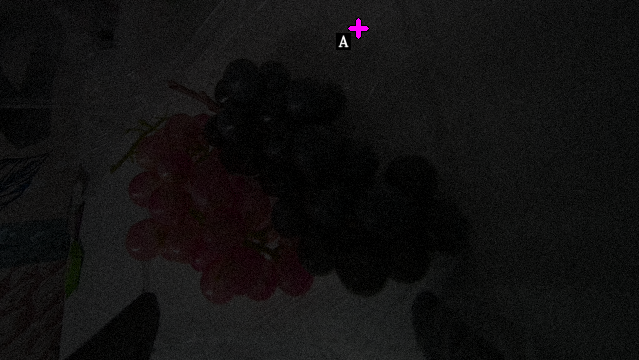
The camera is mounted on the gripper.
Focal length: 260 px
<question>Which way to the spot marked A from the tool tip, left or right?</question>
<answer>Right, I think.</answer>
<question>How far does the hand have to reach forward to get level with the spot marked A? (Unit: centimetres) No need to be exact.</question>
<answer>Looks like 8 centimeters.</answer>
